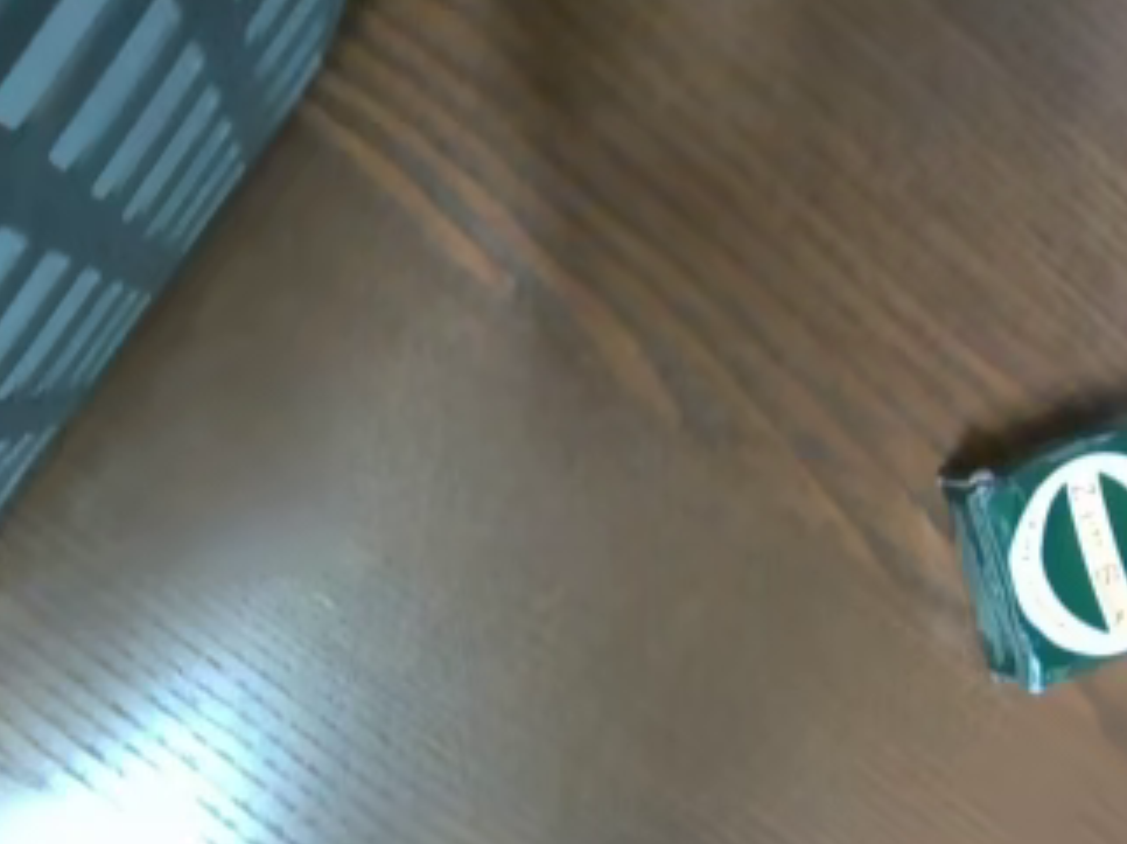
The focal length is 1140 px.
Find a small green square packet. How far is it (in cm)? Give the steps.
Position in the image: (1072, 516)
Endpoints: (1048, 450), (1119, 655)
Span in pixels = √((1119 - 1048)² + (655 - 450)²) = 217 px
True span ≈ 6.2 cm
Distance = focal length × true span / span in pixels = 1140 × 6.2 / 217 = 32.6 cm
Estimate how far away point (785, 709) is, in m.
0.334
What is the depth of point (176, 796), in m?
0.311
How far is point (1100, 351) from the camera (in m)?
0.340
